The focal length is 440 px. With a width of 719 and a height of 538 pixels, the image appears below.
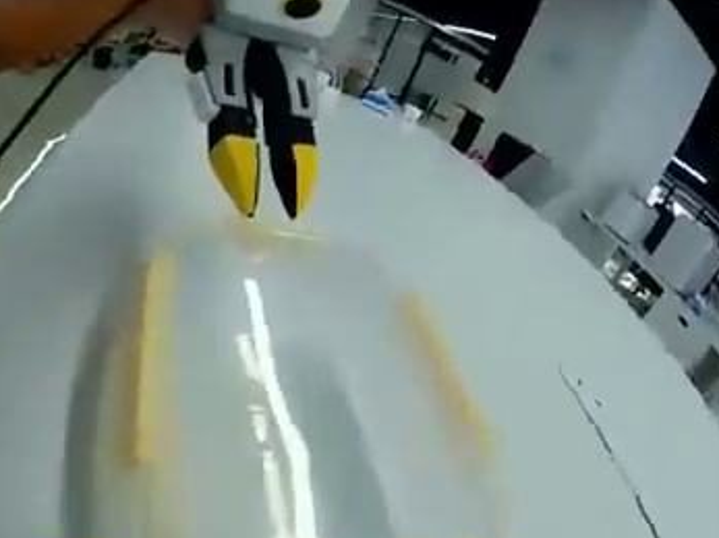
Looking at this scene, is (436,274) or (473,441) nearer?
(473,441)

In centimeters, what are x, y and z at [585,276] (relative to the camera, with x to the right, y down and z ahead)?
(51.0, -0.8, 90.0)

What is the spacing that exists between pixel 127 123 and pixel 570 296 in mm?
778

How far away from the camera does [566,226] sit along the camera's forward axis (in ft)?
8.614

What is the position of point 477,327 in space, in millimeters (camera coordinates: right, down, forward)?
(124, 57, 443)

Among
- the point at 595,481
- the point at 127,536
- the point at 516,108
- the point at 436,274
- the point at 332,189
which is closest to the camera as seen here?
the point at 127,536

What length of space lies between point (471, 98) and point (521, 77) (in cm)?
56.4

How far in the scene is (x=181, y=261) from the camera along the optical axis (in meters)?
0.334

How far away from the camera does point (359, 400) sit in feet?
0.921

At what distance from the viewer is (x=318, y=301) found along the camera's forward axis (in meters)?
0.361

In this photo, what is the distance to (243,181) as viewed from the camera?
0.241 meters

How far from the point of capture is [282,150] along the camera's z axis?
0.935 ft

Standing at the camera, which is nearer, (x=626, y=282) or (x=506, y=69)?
(x=626, y=282)

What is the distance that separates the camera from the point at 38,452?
161 mm

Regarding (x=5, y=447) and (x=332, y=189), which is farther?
(x=332, y=189)

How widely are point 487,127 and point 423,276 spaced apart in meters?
3.084

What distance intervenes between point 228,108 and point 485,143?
3268mm

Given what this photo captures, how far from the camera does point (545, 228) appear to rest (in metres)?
1.108

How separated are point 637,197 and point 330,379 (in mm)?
2582

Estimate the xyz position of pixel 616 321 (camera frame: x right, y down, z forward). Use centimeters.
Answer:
(50.3, 7.3, 74.5)

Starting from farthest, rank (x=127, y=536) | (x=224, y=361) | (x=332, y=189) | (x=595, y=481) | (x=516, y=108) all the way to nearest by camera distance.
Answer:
(x=516, y=108)
(x=332, y=189)
(x=595, y=481)
(x=224, y=361)
(x=127, y=536)

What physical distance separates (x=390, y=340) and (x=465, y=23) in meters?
5.455

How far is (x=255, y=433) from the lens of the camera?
0.733 feet
